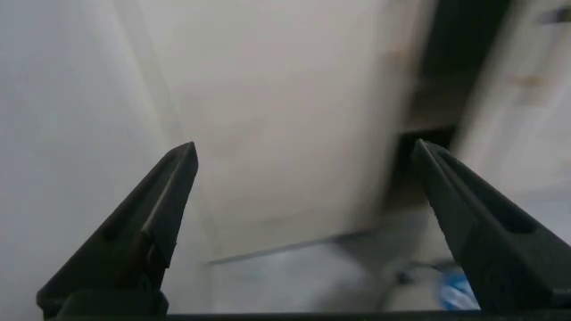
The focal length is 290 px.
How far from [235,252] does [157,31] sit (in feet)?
1.94

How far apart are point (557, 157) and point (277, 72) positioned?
2.325 ft

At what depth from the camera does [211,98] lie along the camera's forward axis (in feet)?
1.58

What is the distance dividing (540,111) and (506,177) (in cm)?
19.6

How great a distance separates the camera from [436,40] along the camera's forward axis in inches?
18.43

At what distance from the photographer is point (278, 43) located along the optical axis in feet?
1.44

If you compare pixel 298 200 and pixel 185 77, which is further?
pixel 298 200

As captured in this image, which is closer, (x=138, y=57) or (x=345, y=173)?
(x=138, y=57)

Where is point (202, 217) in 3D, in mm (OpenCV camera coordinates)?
(-192, 121, 678)

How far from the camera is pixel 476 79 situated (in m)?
0.53

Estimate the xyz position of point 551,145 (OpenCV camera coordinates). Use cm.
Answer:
(60.9, -4.5, 64.8)

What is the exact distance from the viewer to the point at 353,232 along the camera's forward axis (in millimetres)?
853

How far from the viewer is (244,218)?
0.71 metres

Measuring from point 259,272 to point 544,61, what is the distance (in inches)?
29.38

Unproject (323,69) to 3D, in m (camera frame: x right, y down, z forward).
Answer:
(0.065, -0.160, 0.482)

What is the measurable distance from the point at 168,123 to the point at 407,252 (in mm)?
707

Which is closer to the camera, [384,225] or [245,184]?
[245,184]

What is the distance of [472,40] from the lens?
47.4cm

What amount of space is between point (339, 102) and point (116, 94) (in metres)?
0.36

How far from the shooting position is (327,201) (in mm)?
718

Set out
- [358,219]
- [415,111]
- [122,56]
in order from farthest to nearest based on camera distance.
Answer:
[358,219]
[415,111]
[122,56]

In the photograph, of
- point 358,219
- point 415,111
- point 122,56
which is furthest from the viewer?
point 358,219

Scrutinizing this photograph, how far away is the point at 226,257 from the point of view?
2.612 feet
